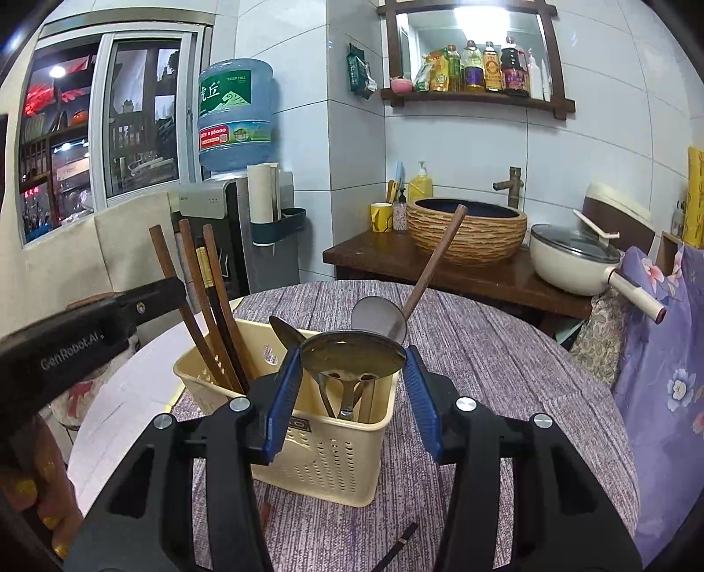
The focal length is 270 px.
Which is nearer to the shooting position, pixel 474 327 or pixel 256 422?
pixel 256 422

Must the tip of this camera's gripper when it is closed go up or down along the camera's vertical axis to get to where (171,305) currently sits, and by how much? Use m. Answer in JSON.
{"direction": "up", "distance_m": 0.025}

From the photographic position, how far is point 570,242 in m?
0.505

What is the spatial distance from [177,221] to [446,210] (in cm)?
98.8

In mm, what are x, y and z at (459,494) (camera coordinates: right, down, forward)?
(24, 47, 43)

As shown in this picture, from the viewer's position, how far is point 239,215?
71.6 centimetres

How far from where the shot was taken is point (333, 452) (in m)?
0.138

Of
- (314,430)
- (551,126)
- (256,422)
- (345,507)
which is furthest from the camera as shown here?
(551,126)

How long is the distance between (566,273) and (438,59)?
0.865m

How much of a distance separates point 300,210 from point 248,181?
21.3 cm

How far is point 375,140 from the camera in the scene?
97.2 centimetres

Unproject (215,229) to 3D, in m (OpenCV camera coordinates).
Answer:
(-0.420, -0.168, 0.740)

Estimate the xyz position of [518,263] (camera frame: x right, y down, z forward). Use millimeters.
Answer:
(499, -61, 704)

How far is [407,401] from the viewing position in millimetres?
304

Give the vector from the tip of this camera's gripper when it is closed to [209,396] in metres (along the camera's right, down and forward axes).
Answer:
(-0.092, 0.035, 0.014)

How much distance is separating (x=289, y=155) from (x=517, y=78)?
848mm

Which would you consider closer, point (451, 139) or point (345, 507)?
point (345, 507)

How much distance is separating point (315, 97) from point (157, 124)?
0.638 metres

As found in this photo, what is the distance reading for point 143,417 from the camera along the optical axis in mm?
250

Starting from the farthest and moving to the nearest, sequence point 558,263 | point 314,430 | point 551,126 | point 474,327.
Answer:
point 551,126, point 558,263, point 474,327, point 314,430

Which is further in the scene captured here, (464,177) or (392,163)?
(392,163)

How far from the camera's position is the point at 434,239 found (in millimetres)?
686

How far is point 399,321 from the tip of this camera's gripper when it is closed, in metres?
0.036

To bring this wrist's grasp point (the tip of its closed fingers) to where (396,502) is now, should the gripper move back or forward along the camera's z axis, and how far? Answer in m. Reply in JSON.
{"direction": "forward", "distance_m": 0.060}

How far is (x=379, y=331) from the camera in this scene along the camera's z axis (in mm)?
153

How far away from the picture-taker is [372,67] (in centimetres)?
83.0

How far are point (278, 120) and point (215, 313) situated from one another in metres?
0.872
